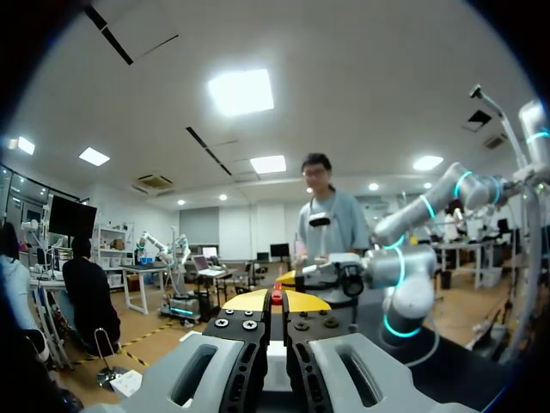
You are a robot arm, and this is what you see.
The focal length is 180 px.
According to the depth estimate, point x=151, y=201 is 4.26 metres from the camera.
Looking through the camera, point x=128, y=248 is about 3.41 metres away.
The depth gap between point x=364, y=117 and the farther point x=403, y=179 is 1.91 metres.
